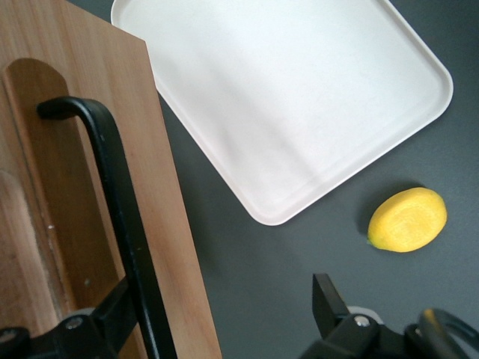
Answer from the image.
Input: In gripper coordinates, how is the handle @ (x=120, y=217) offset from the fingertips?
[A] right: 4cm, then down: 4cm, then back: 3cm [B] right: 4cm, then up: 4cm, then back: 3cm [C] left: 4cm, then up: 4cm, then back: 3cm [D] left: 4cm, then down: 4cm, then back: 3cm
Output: [C]
